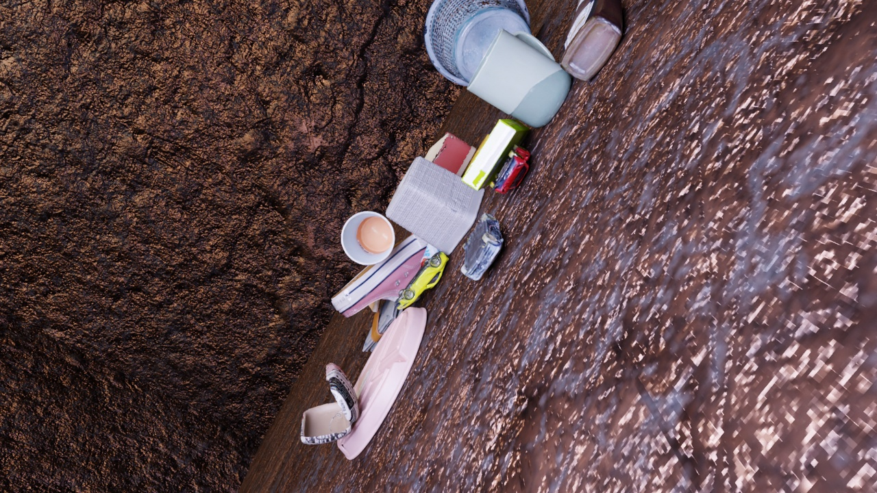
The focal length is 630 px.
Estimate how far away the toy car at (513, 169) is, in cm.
73.1
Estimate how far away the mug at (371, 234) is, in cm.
96.8
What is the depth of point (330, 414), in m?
0.772
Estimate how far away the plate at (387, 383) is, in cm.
87.6
